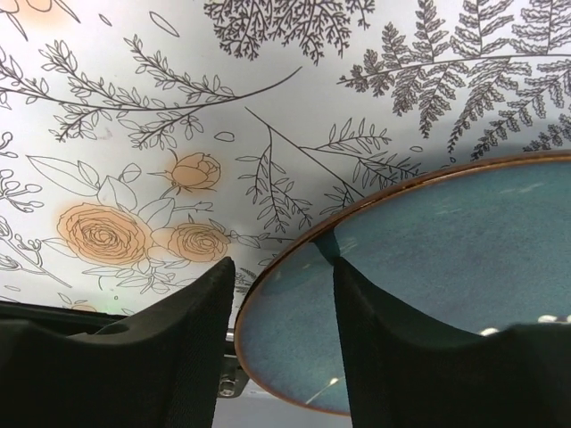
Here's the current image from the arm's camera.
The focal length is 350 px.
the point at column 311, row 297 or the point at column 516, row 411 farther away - the point at column 311, row 297
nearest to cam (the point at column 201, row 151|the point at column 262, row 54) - the point at column 262, row 54
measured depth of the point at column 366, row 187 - 6 in
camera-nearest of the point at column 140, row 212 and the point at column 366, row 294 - the point at column 366, row 294
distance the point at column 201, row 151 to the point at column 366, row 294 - 3 in
